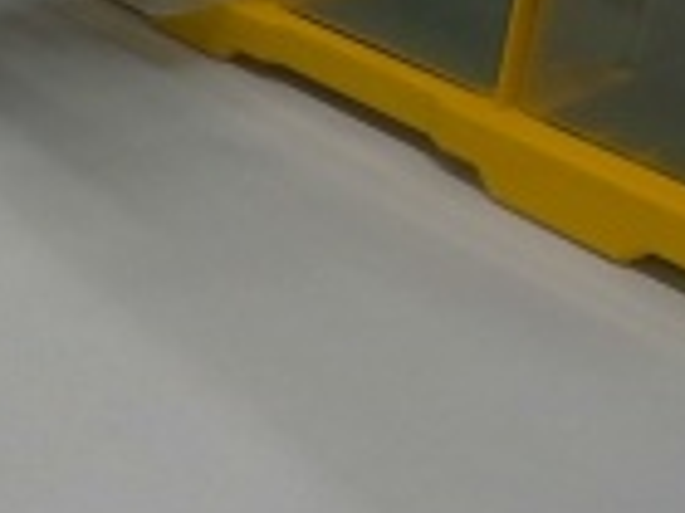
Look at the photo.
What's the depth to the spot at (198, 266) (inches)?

11.9

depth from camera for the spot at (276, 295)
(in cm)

29.2

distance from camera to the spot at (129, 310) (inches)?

11.0

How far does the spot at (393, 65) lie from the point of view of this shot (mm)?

377

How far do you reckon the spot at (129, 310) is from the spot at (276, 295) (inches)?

1.6

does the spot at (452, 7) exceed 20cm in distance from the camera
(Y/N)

Y

